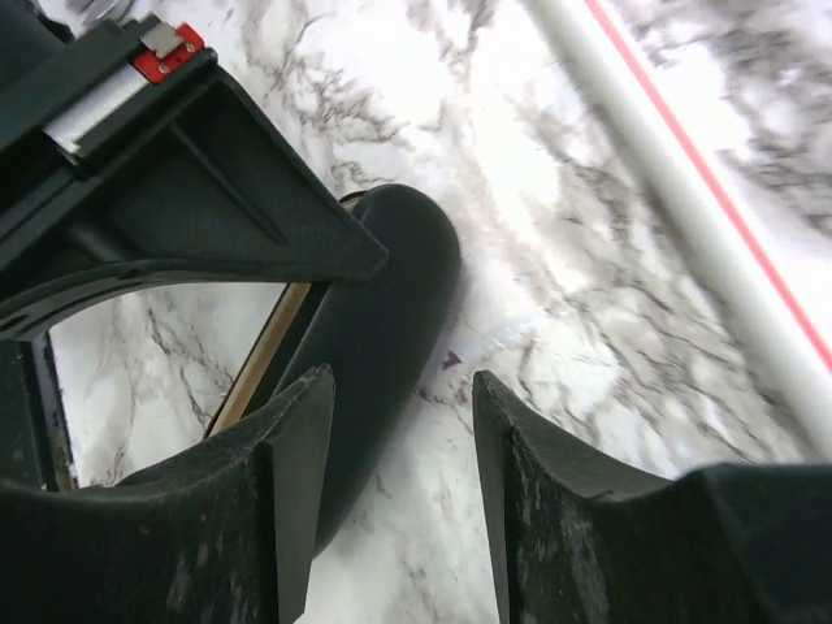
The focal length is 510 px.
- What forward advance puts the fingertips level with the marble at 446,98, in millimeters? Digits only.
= 173
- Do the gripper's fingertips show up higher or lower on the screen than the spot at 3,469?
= higher
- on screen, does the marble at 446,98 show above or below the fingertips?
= above
